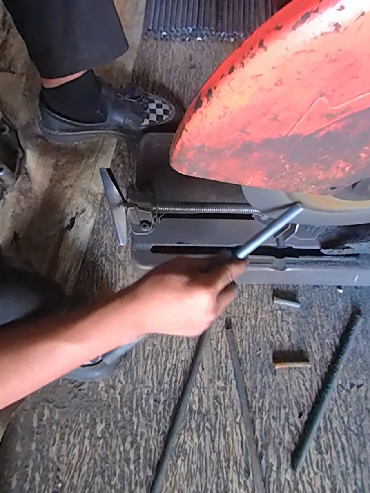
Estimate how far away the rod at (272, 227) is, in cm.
33.7
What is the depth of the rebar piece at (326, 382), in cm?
48.9
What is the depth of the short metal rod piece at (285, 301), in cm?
52.6
